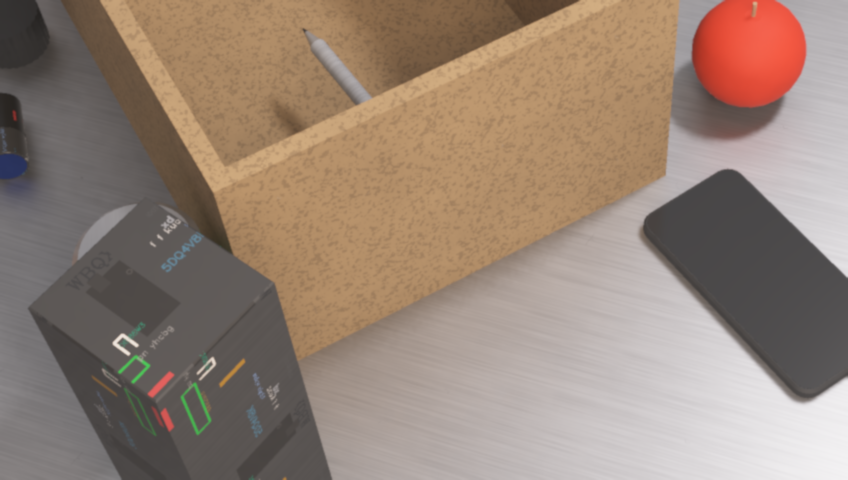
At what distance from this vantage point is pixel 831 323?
840 millimetres

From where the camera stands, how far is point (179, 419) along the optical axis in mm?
632

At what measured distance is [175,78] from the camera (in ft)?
3.237

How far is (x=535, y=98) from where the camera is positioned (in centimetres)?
79.3

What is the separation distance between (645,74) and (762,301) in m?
0.142

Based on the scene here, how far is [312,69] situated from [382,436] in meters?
0.266

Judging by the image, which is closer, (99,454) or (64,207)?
(99,454)

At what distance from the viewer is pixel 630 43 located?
799 mm

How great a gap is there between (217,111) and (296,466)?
0.983ft

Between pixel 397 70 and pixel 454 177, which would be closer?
pixel 454 177

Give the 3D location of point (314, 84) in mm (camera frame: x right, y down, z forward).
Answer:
(-69, -98, 974)

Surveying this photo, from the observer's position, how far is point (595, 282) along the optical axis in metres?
0.877

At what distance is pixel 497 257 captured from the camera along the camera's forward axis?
0.888 meters

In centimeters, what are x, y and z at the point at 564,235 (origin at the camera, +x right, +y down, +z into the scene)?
(8.2, -0.3, 89.7)

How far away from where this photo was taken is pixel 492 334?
2.830 ft

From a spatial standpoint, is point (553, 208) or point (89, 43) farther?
point (89, 43)

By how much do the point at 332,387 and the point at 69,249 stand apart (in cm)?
19.0
